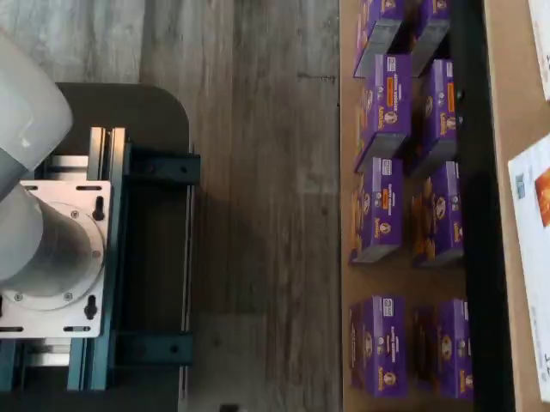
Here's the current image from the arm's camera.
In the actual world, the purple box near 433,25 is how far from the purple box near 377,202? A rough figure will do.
34cm
